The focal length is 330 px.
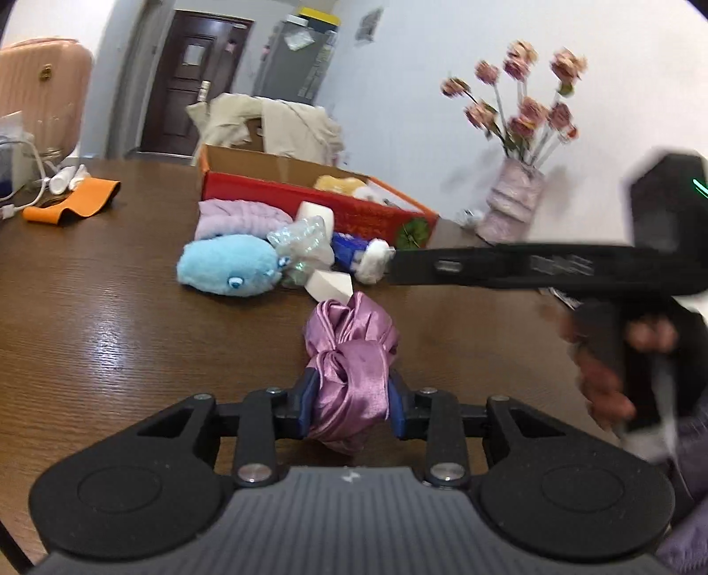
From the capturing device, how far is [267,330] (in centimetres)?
23.5

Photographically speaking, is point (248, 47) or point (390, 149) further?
point (248, 47)

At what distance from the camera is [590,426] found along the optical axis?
243mm

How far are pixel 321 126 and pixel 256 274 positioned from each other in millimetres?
1069

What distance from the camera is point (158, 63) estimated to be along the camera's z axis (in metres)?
3.027

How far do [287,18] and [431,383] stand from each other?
3250 mm

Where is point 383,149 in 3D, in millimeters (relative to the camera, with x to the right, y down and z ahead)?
(154, -747, 1580)

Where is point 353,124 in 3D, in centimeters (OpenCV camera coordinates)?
(0.3, -108.3, 190.8)

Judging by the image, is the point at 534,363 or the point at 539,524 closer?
the point at 539,524

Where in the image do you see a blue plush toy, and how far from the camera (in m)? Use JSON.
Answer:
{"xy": [227, 264], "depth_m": 0.235}

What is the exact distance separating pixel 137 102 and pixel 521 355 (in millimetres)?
4692

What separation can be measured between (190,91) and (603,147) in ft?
15.374

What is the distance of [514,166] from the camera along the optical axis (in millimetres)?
733

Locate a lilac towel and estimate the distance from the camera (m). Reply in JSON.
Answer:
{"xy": [236, 217], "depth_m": 0.293}

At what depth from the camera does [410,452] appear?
0.177m

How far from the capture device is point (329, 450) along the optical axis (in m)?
0.162

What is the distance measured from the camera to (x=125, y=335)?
177 millimetres

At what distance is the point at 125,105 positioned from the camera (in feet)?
8.647
